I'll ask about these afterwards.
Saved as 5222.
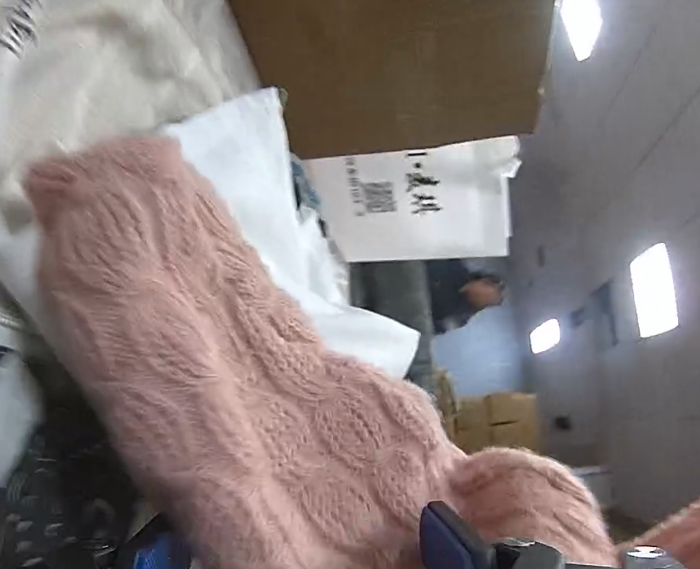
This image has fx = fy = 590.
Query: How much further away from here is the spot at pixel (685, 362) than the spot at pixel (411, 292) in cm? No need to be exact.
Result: 135 cm farther.
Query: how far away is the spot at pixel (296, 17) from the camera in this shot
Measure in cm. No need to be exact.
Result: The camera is 43 cm from the spot at pixel (296, 17).
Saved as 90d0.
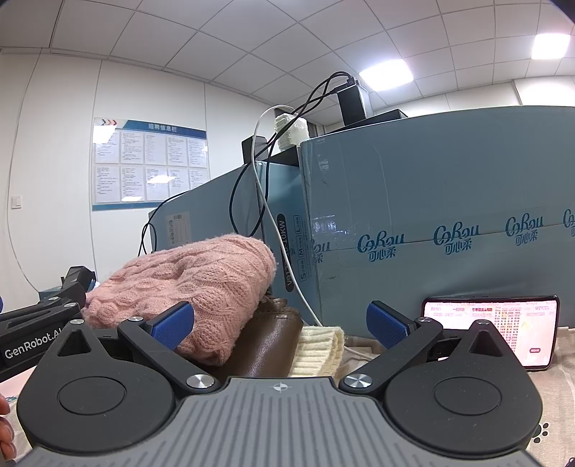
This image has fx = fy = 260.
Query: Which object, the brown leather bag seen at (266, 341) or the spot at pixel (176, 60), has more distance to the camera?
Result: The spot at pixel (176, 60) sits farther back.
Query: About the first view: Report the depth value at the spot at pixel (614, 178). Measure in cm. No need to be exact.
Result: I'd estimate 409 cm.
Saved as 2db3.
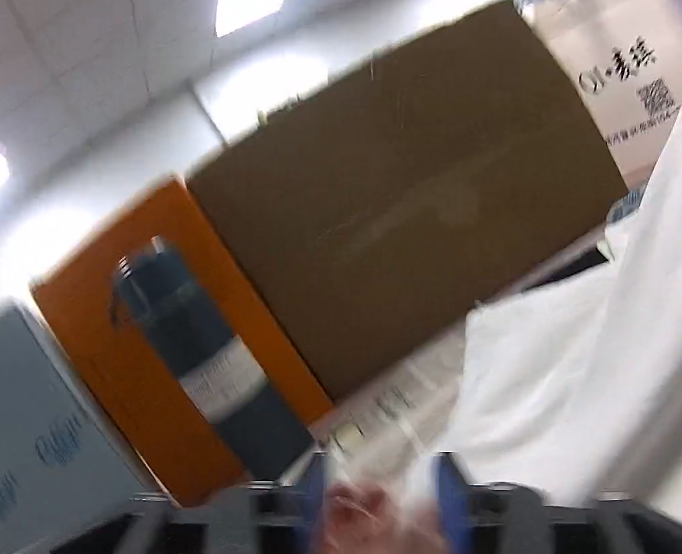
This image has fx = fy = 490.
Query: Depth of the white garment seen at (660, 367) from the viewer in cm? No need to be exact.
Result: Approximately 15 cm.
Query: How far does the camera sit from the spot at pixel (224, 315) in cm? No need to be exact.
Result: 46 cm or so.
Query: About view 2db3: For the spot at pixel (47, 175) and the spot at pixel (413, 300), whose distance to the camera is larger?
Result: That's the spot at pixel (47, 175).
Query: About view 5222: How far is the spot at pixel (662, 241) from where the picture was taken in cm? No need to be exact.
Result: I'd estimate 351 cm.
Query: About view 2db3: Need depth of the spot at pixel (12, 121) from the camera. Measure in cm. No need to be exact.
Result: I'd say 257 cm.
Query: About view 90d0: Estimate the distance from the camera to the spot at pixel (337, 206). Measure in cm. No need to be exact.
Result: I'd say 31 cm.
